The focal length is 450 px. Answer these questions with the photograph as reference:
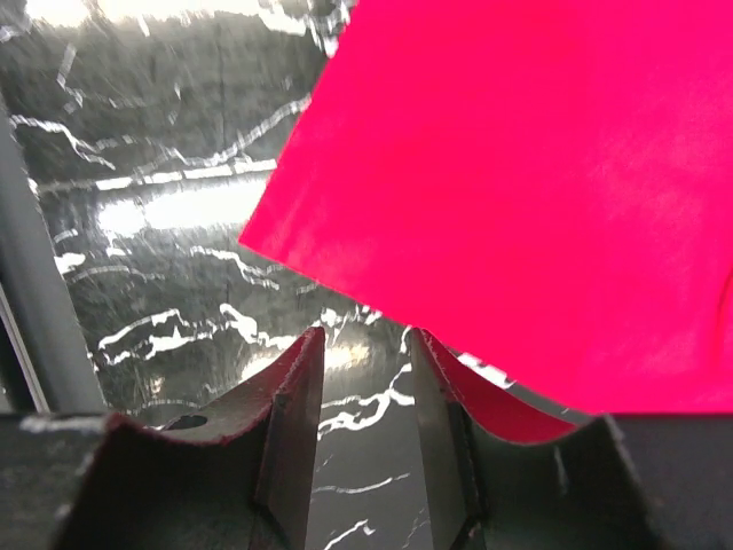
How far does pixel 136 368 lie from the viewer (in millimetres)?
222

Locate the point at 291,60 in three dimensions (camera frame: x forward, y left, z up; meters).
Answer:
(0.187, 0.033, 0.092)

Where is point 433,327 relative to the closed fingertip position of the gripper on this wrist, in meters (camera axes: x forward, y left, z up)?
(0.076, -0.033, -0.004)

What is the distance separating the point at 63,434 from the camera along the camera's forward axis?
0.03 metres

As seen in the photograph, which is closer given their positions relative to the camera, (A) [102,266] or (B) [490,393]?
(B) [490,393]

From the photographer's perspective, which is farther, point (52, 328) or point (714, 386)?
point (714, 386)

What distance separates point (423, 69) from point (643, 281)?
0.15 meters

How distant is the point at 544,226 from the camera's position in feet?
0.70

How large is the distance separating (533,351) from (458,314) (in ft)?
0.15

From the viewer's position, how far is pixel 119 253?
0.673ft

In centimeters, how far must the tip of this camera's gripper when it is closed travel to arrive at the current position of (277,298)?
8.1

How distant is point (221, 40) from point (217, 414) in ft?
0.54

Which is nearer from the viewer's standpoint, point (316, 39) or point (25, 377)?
point (316, 39)

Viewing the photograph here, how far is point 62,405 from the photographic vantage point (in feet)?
0.74

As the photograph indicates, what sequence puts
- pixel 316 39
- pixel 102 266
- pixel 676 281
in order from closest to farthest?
pixel 316 39 < pixel 102 266 < pixel 676 281

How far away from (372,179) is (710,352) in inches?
7.99

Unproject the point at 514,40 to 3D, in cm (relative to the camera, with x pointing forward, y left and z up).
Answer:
(18.9, -6.1, 10.2)

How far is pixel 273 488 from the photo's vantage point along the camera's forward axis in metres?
0.07

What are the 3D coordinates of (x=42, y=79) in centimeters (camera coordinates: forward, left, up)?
(18.2, 13.5, 8.2)

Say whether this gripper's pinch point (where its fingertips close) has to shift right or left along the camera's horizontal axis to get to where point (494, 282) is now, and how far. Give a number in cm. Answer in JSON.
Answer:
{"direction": "right", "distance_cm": 6.2}

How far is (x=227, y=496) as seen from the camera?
55 millimetres

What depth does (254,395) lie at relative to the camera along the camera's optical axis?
0.295ft

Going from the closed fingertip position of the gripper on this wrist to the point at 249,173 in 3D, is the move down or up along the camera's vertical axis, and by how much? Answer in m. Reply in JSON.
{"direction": "up", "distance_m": 0.067}

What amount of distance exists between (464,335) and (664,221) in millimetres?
112

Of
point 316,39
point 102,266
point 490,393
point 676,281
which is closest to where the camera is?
point 490,393

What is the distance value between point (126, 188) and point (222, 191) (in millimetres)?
42

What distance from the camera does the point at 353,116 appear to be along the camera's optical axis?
0.19m
